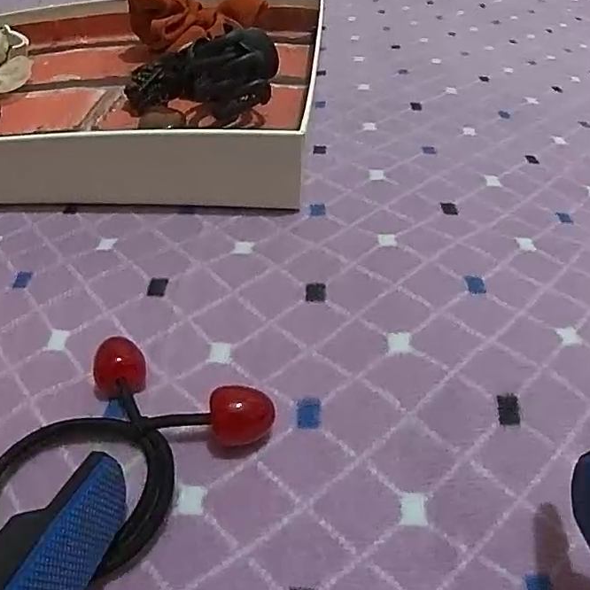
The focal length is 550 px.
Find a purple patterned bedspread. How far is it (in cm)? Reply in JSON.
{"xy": [572, 225], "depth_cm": 21.4}
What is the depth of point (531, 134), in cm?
27.8
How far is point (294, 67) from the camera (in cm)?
32.9
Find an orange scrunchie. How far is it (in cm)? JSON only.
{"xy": [168, 21], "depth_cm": 30.5}
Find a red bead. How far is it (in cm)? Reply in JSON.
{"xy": [243, 413], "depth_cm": 12.8}
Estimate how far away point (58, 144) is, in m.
0.190
